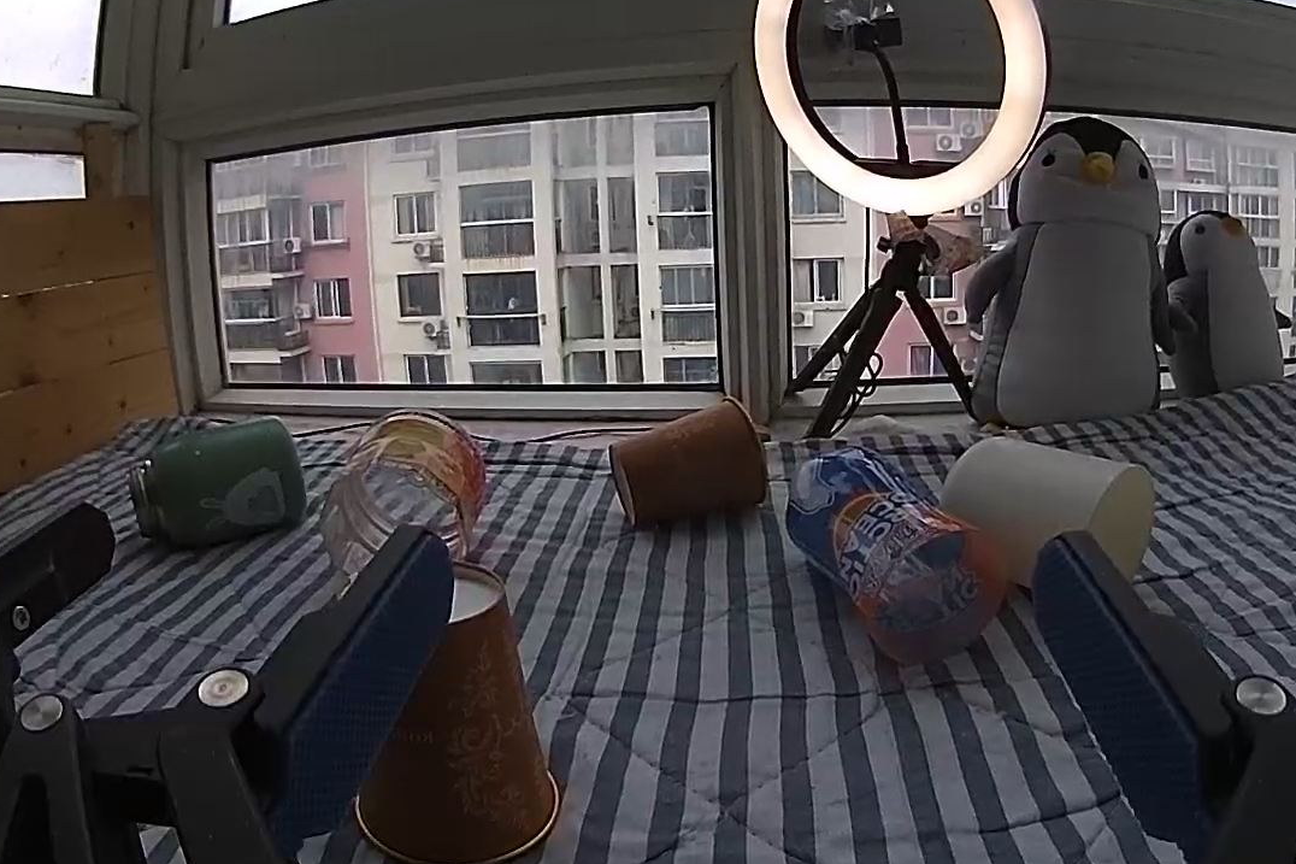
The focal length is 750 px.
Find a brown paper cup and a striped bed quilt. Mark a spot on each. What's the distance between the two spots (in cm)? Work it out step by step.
Brown paper cup: at (699, 464), depth: about 45.5 cm
Striped bed quilt: at (806, 839), depth: about 19.6 cm
Difference across the image: about 9.0 cm
Depth difference = 45.5 - 19.6 = 25.9 cm
Total distance = sqrt(difference across the image^2 + depth difference^2) = sqrt(9.0^2 + 25.9^2) = 27.4 cm
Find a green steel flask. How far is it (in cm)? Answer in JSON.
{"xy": [210, 486], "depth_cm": 38.4}
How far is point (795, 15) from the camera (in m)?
0.61
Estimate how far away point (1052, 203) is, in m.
0.63
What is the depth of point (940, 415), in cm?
72.1
